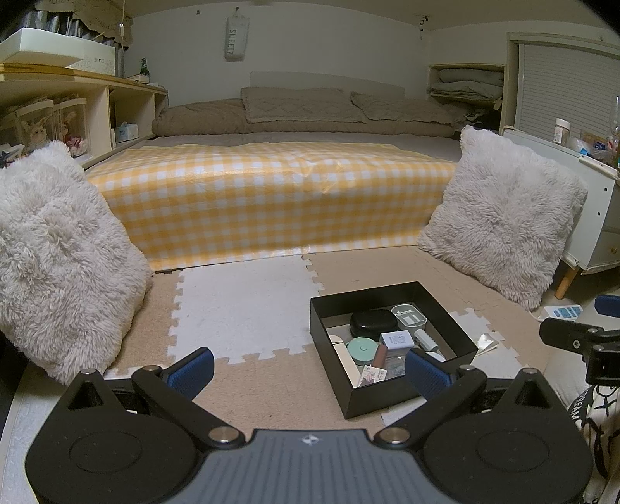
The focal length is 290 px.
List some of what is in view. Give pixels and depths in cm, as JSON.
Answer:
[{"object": "foam floor mat", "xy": [240, 310], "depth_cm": 52.3}]

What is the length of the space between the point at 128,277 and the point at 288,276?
33.2cm

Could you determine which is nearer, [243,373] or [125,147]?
[243,373]

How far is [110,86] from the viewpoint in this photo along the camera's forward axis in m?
0.66

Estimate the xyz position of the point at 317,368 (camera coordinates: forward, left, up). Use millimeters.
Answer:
(418, -13, -128)

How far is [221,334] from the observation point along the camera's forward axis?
46.8cm

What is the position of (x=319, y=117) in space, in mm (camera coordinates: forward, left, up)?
(1506, -59, 973)

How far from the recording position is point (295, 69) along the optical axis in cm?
160.6

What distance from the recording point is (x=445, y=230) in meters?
0.66

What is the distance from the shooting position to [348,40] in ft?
5.02

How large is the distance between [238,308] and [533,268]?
64.1cm

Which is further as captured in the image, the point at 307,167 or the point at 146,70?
the point at 146,70

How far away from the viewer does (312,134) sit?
1489 millimetres

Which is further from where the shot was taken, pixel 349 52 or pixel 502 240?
pixel 349 52

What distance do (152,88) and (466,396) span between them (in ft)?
5.87

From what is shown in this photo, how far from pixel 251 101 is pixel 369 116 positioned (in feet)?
2.45

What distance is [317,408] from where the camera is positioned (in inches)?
14.14

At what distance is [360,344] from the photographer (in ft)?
1.43
